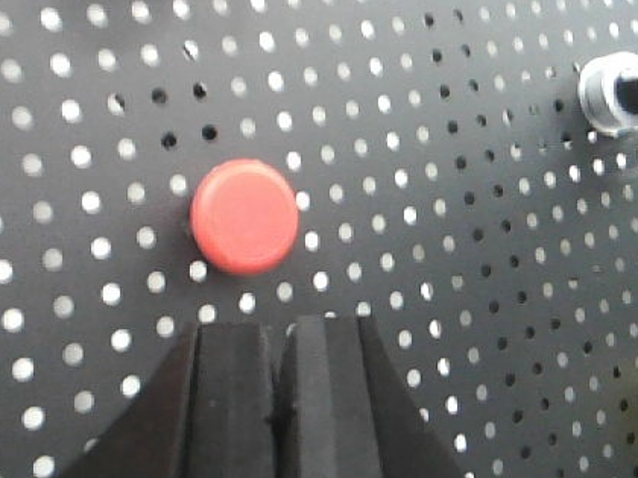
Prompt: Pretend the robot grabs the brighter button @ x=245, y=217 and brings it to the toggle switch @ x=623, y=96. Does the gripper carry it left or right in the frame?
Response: right

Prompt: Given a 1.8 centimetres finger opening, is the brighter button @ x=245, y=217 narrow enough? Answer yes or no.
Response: no

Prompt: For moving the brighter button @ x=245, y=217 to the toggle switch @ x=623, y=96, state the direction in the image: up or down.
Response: up

